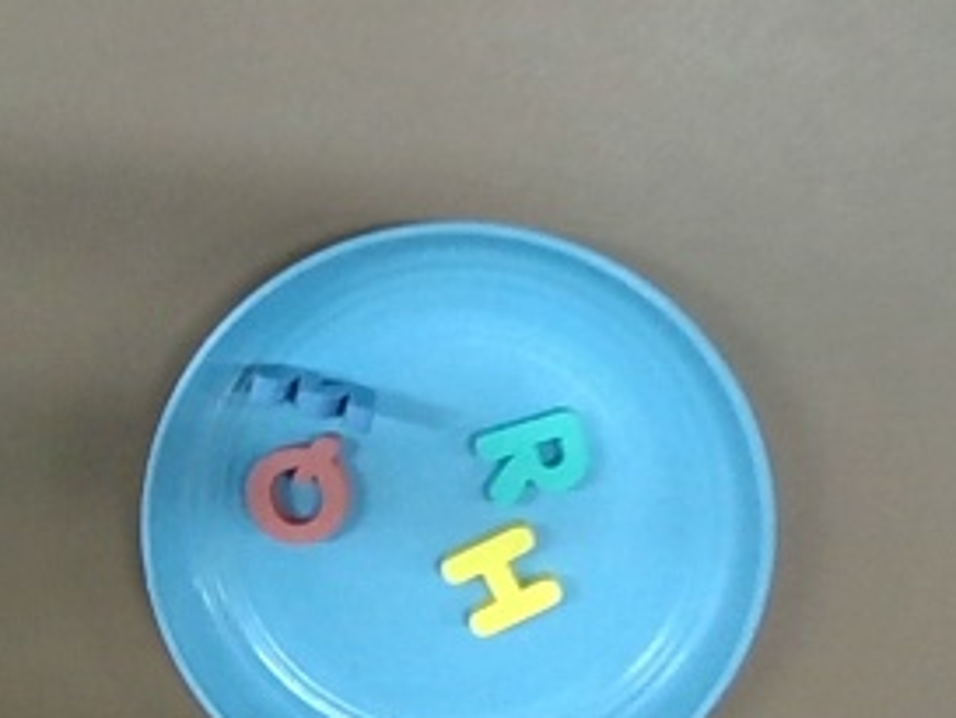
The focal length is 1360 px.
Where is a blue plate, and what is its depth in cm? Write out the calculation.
Location: (421, 677)
Endpoints: (145, 527), (772, 527)
Span in the image = 772 − 145 = 627 px
True span ≈ 19.6 cm
Depth = focal length × true span / span in the image = 1360 × 19.6 / 627 = 42.5 cm
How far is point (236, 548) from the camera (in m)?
0.436
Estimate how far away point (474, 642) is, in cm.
44.8
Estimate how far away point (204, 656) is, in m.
0.430
